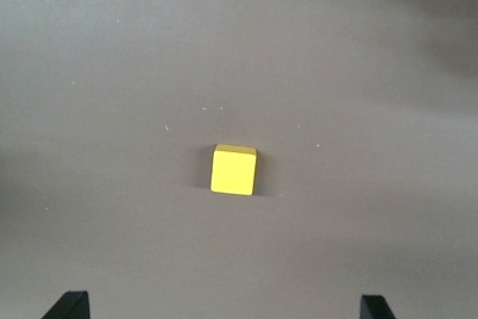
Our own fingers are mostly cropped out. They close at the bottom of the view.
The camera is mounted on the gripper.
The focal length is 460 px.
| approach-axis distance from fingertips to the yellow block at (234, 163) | 36 centimeters |
